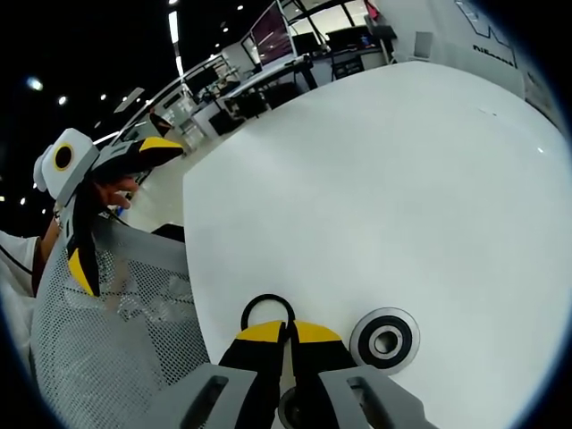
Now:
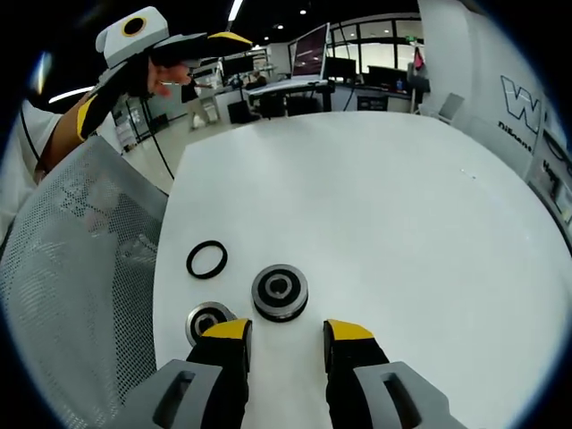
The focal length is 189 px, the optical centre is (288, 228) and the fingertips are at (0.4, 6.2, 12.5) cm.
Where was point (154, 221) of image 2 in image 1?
[179, 273]
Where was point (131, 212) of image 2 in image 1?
[149, 278]
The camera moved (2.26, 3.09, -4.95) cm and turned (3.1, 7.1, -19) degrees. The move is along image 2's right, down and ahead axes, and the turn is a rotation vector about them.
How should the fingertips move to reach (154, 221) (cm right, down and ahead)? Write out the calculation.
Match in image 1: (179, 273)
Lens distortion: too large to triangulate
Estimated depth: about 24.3 cm
Right of the camera: about -21.1 cm
Down from the camera: about -1.1 cm
From the fingertips = (right, down, depth) - fingertips = (-21.1, -1.1, 24.3) - (0.4, 6.2, 12.5) = (-21.5, -7.3, 11.8) cm
Is that point where the fingertips would close? no
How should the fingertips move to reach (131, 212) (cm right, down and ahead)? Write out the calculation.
Match in image 1: (149, 278)
Lens distortion: too large to triangulate
Estimated depth: about 20.6 cm
Right of the camera: about -22.9 cm
Down from the camera: about -2.3 cm
From the fingertips = (right, down, depth) - fingertips = (-22.9, -2.3, 20.6) - (0.4, 6.2, 12.5) = (-23.3, -8.5, 8.1) cm
Is that point where the fingertips would close? no
